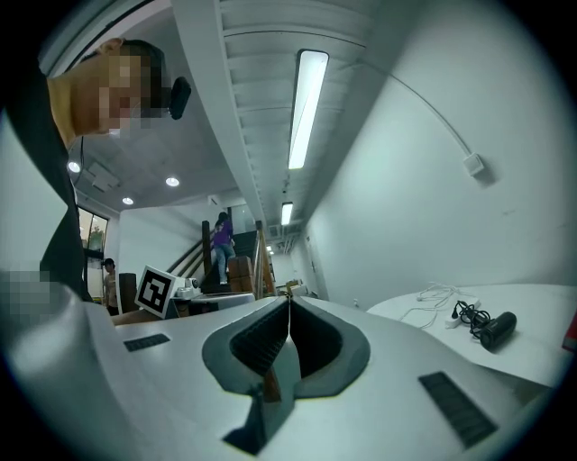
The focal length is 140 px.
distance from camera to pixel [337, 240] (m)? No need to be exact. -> 2.1
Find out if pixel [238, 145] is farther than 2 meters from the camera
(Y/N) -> N.
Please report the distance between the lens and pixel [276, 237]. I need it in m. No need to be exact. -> 4.3
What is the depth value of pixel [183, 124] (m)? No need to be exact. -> 1.3
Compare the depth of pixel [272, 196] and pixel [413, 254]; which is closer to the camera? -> pixel [413, 254]
